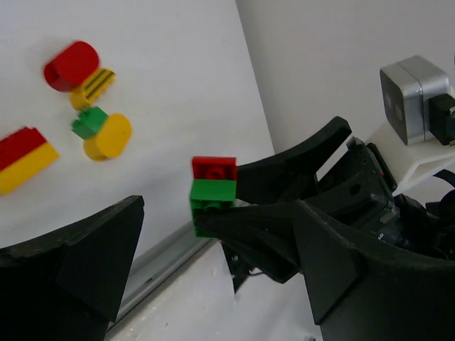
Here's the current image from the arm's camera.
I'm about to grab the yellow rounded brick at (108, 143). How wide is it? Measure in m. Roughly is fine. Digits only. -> 0.04
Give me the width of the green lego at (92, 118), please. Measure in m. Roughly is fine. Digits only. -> 0.03
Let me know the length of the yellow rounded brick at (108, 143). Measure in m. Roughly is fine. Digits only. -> 0.07
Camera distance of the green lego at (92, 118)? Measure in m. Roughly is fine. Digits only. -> 0.33
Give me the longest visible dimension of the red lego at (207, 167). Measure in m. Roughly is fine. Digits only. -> 0.03
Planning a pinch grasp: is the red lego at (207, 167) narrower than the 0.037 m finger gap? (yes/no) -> yes
